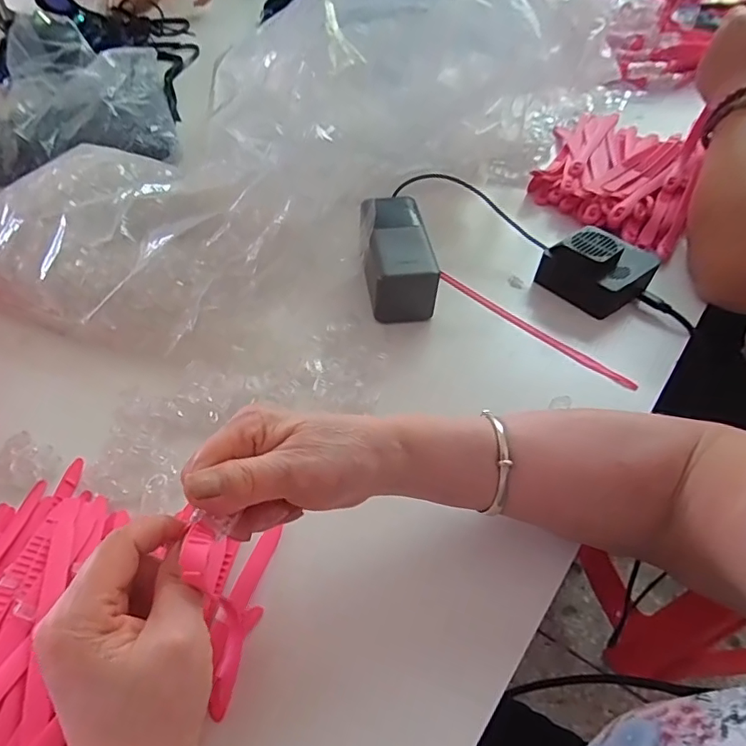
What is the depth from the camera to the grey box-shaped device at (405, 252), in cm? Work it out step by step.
Edges: (395, 197), (406, 323)
Real size across the view: about 11.8 cm
Size in pixels = sqrt((406 - 395)^2 + (323 - 197)^2) = 126 px
Focal length: about 520 px
Distance from the camera = focal length * real size / size in pixels = 520 * 11.8 / 126 = 48.7 cm
